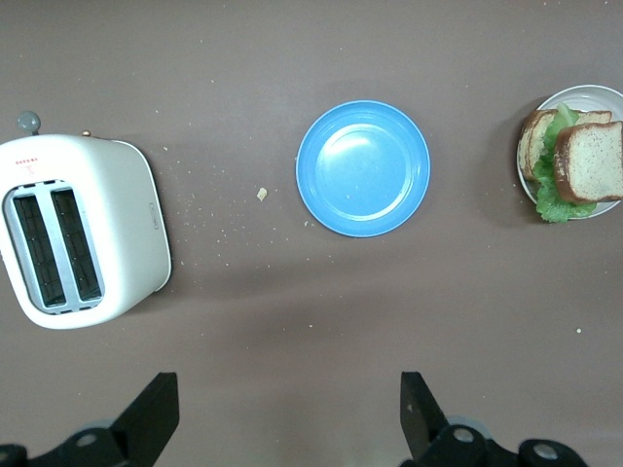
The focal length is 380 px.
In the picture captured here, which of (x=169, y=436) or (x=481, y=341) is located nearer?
(x=169, y=436)

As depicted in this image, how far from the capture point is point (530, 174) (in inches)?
21.76

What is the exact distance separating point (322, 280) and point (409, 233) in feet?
0.513

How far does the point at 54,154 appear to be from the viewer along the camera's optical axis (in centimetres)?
40.1

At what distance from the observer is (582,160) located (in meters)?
0.507

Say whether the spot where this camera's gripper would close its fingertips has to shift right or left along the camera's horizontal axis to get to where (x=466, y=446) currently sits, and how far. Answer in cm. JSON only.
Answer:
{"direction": "right", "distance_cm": 5.0}

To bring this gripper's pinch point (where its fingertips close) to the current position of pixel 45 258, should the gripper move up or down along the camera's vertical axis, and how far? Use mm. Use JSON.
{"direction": "up", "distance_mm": 38}

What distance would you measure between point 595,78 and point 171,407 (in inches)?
28.03

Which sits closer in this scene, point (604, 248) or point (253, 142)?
point (253, 142)

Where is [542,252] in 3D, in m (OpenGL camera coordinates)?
(0.371, -0.024, -0.609)

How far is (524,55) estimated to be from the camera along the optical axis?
559 millimetres

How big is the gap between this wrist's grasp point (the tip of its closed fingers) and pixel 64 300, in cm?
39.3

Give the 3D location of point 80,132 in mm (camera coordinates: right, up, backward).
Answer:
(-347, 155, -554)

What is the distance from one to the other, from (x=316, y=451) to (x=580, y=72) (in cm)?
74.5

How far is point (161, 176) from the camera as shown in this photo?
0.568 meters

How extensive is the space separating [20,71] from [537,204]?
0.770 metres

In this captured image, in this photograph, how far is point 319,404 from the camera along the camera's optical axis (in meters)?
0.637

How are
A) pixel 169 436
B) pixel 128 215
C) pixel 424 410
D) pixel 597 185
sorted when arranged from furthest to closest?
pixel 597 185 > pixel 128 215 > pixel 169 436 > pixel 424 410

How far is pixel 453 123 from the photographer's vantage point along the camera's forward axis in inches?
22.50

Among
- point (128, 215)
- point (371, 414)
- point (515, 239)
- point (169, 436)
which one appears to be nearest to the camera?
point (169, 436)

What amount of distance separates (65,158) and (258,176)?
251 millimetres

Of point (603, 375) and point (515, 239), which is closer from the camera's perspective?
point (515, 239)

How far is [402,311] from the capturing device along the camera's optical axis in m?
0.616

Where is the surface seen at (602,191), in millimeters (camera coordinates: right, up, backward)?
(406, 65, -527)

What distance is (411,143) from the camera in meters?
0.558

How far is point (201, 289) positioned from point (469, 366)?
1.519 feet

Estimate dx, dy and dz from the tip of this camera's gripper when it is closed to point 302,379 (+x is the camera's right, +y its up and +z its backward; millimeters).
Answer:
(-10, -176, -465)
